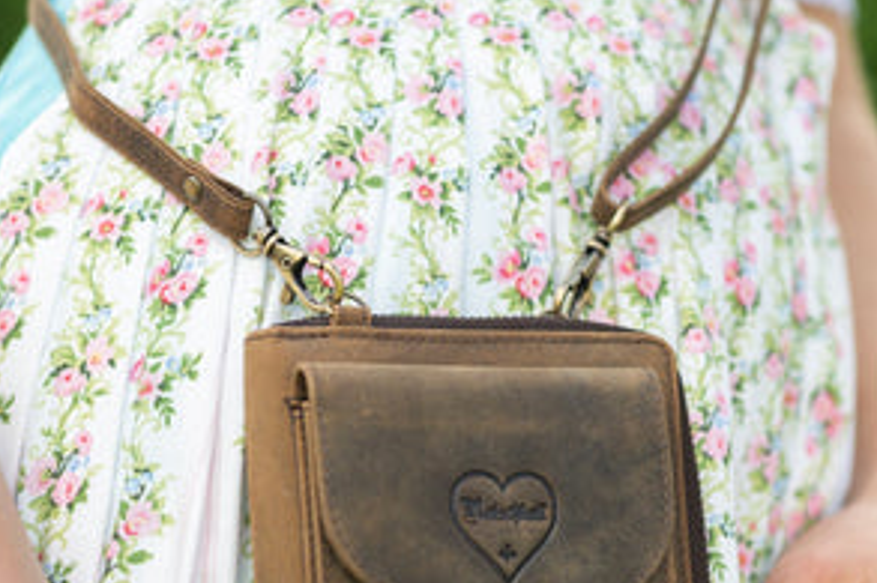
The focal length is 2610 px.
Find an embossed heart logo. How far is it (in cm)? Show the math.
Location: (504, 518)
Endpoints: (462, 476), (540, 548)
Apparent span = sqrt((540 - 462)^2 + (548 - 476)^2) = 106 px
Actual span: about 2.5 cm
Distance from the camera = focal length * actual span / apparent span = 2610 * 2.5 / 106 = 61.6 cm
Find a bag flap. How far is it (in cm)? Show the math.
Location: (492, 485)
Endpoints: (312, 461), (671, 509)
Apparent span = sqrt((671 - 312)^2 + (509 - 461)^2) = 362 px
Actual span: about 8.7 cm
Distance from the camera = focal length * actual span / apparent span = 2610 * 8.7 / 362 = 62.7 cm
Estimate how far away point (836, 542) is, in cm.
74.4
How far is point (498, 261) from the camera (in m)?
0.68
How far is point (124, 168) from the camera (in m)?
0.67
